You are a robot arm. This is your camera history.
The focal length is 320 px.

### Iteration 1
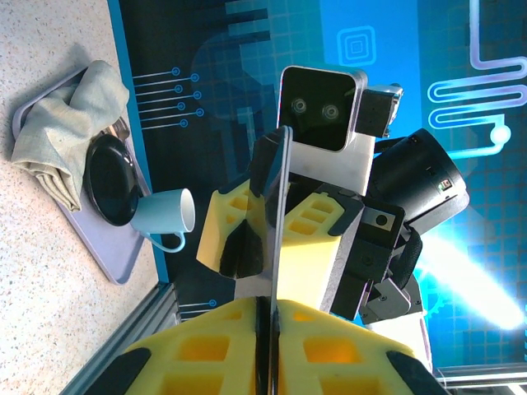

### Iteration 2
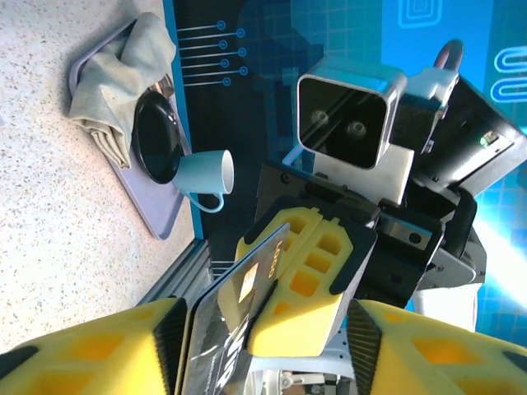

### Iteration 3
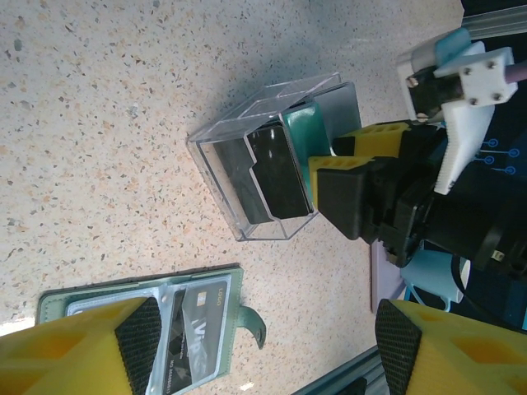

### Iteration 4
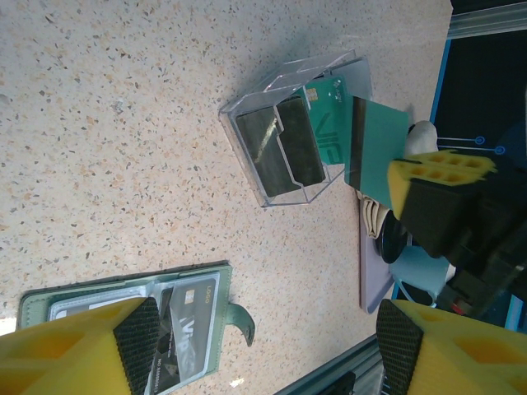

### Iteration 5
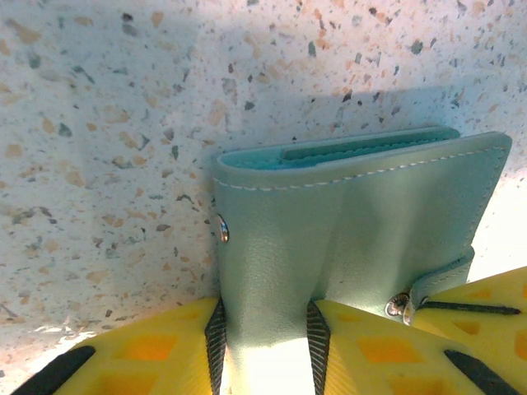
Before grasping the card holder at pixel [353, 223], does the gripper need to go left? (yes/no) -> no
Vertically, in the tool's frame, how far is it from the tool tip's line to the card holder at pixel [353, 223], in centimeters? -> up by 3.2
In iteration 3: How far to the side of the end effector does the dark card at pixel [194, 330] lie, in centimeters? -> left by 5.9
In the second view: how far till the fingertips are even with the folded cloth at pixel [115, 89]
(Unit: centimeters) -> 32.1
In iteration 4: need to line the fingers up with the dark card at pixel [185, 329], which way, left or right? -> left
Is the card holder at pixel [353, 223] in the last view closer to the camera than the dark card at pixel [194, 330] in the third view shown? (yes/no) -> yes
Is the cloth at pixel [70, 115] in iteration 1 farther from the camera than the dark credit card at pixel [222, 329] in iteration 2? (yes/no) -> yes
